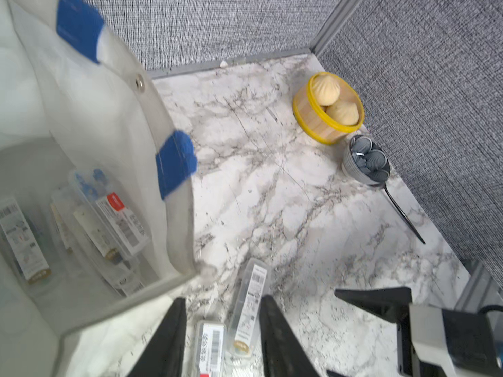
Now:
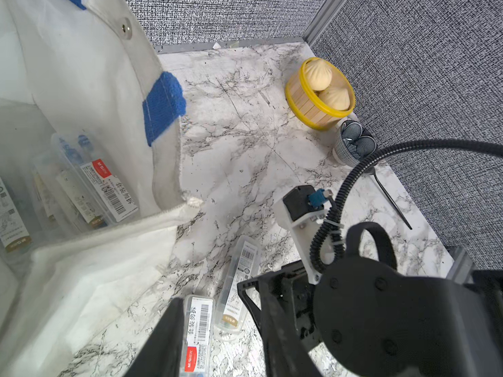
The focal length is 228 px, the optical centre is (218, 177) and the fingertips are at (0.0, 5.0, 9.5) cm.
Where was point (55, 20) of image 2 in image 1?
[72, 72]
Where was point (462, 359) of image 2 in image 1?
out of view
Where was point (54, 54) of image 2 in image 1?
[71, 100]
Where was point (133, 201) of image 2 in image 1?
[146, 234]
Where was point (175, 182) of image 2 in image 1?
[190, 247]
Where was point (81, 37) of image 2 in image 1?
[96, 86]
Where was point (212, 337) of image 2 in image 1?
[224, 363]
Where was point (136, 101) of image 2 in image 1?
[149, 152]
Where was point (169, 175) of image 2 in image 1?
[182, 239]
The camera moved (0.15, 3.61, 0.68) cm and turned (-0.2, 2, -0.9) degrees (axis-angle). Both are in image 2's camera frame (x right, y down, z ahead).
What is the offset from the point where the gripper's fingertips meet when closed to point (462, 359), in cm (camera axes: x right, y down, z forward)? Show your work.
In image 1: out of view, so can't triangulate
Estimated depth ≈ 8.7 cm
Right of the camera ≈ 9.4 cm
Down from the camera ≈ 6.5 cm
Offset = (right, down, depth) - fingertips = (9.4, 6.5, 8.7) - (0.0, 5.0, 9.5) = (9.4, 1.5, -0.8) cm
Would closing now pinch that exact spot? no
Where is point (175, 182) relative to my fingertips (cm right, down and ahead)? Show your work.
In image 1: (190, 247)
Lens distortion: small
With the camera's turn undone = (190, 247) rotated by (0.2, -2, 0.9) degrees = (181, 246)
Shift in y = 246 - 182 = 64 px
Pixels from centre = 246 - 177 = 69 px
Depth = (focal length · move down - pixels from centre · move ahead) / shift = (228 · 3.61 - 69 · 0.68) / 64 = (823.08 - 46.92) / 64 = 776.16 / 64 = 12.1 cm
Right of the camera = (x - centre x) · depth / focal length = (175 - 218) · 12.1 / 228 = -2.3 cm
Down from the camera = (y - centre y) · depth / focal length = (182 - 177) · 12.1 / 228 = 0.3 cm
Offset = (right, down, depth) - fingertips = (-2.3, 0.3, 12.1) - (0.0, 5.0, 9.5) = (-2.3, -4.7, 2.6) cm
Would closing now pinch that exact spot? no
